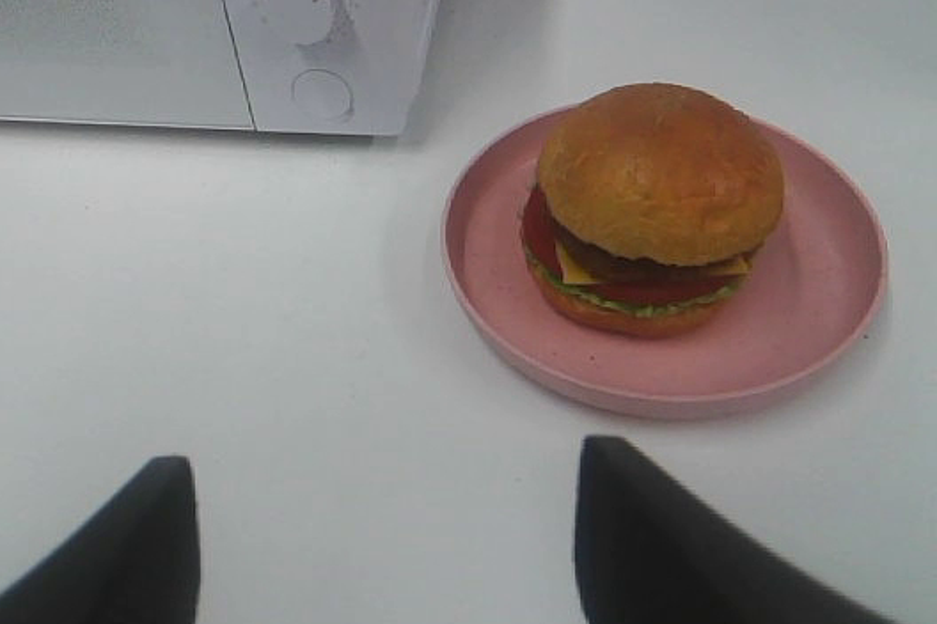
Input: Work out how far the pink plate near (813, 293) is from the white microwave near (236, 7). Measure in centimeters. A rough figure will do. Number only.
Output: 32
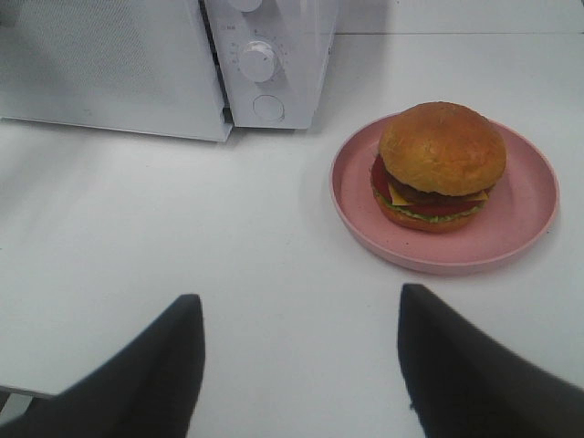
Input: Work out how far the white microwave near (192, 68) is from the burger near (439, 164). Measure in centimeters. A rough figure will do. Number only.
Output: 27
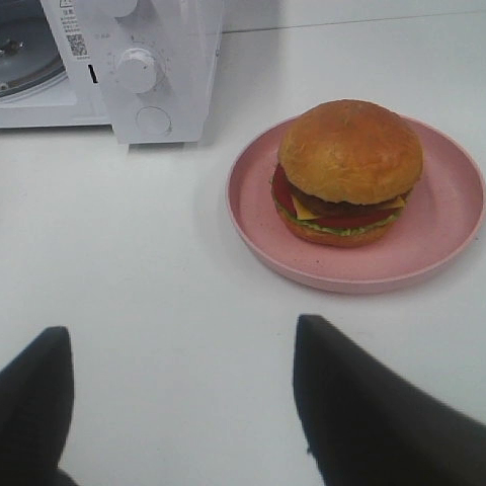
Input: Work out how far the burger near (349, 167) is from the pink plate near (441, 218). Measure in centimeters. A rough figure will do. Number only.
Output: 12
